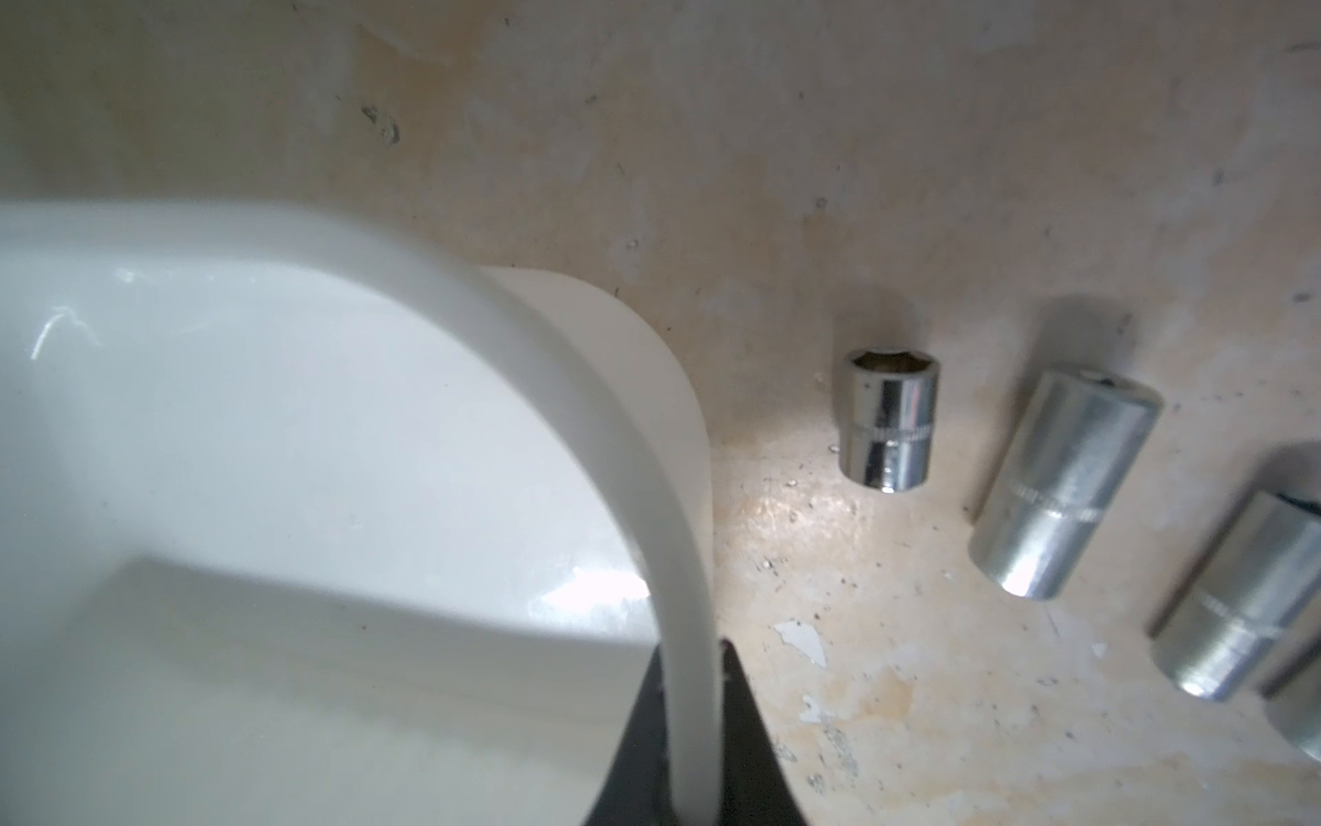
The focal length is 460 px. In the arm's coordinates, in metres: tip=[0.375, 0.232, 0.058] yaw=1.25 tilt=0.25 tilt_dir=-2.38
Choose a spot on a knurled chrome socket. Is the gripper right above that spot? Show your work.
Knurled chrome socket: pixel (1089, 420)
Where the gripper would land: (713, 534)
Gap right in the image ≈ 0.074 m
Gap up in the image ≈ 0.047 m
Image right, in the arm's axes = (cos(yaw), sin(yaw)) = (cos(1.25), sin(1.25)) = (0.315, 0.949)
Image up, in the arm's axes = (-sin(yaw), cos(yaw)) = (-0.949, 0.315)
Move = gap right * image right + gap up * image up = 0.074 * (0.315, 0.949) + 0.047 * (-0.949, 0.315) = (-0.021, 0.085) m
Target = tip + move = (0.375, 0.232) + (-0.021, 0.085) = (0.354, 0.317) m
Length of the move = sqrt((-0.021)^2 + 0.085^2) = 0.088 m
Lined up (within 0.02 m)? 0.088 >= 0.02, so no
